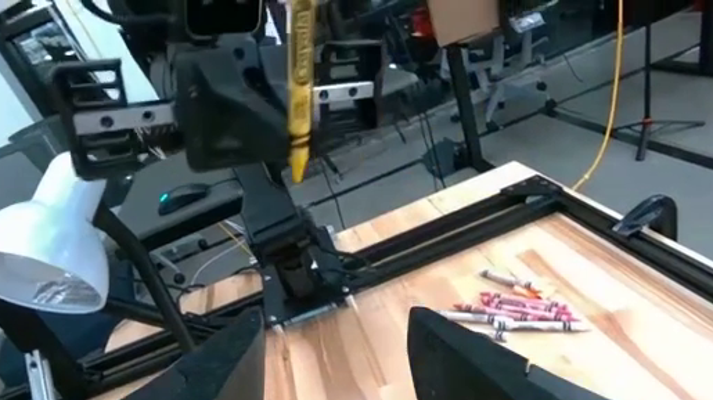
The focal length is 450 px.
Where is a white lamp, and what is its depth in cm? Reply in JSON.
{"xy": [29, 256], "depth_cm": 34.8}
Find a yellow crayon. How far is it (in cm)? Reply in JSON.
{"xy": [306, 110], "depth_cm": 17.4}
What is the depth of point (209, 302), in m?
0.750
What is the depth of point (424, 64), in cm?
342.1
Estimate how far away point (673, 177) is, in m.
1.893
